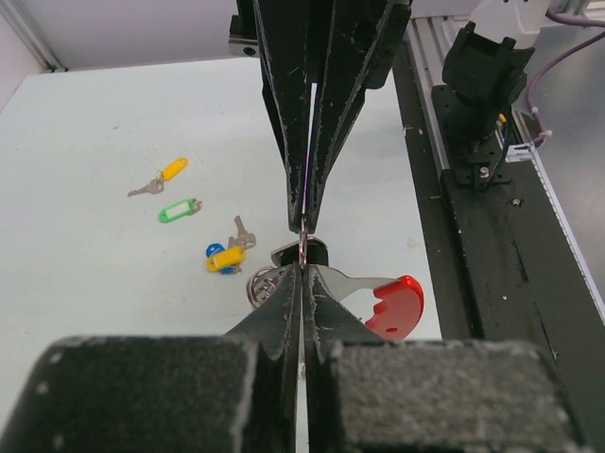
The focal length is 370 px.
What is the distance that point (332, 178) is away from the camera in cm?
51.0

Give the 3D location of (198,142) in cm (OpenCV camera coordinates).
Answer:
(-16.5, -13.4, 57.0)

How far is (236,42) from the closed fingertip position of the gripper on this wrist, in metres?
0.116

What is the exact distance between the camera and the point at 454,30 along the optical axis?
67.2cm

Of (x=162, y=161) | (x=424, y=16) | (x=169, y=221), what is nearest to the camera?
(x=169, y=221)

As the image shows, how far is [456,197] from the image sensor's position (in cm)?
47.1

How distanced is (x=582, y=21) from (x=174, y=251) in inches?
28.20

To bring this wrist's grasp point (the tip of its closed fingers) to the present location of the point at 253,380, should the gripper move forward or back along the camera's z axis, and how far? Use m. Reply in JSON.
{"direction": "back", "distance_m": 0.112}

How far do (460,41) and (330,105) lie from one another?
1.191ft

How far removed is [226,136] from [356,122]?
203 millimetres

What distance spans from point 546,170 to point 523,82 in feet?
0.435

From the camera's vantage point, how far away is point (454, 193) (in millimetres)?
475

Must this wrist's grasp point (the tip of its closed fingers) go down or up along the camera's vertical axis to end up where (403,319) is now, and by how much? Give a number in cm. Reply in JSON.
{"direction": "down", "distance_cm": 3.1}

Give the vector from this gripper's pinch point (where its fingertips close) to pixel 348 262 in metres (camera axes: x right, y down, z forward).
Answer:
(0.052, 0.022, 0.289)

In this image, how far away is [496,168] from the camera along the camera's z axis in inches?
17.71

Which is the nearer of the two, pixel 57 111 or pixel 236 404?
pixel 236 404

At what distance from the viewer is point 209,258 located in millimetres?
450

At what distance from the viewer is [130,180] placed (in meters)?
0.540

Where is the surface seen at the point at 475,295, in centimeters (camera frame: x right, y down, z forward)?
(18.5, 7.3, 40.0)

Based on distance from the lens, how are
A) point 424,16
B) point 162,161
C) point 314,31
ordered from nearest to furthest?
1. point 314,31
2. point 162,161
3. point 424,16

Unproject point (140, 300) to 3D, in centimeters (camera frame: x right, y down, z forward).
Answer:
(-19.5, 8.4, 43.4)

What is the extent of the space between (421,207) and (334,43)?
0.385 m

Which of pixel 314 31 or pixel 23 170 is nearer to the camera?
pixel 314 31

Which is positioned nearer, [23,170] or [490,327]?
[490,327]

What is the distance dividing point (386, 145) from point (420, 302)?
1.272 ft

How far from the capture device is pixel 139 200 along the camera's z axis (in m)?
0.518

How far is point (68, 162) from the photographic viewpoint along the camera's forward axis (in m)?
0.573
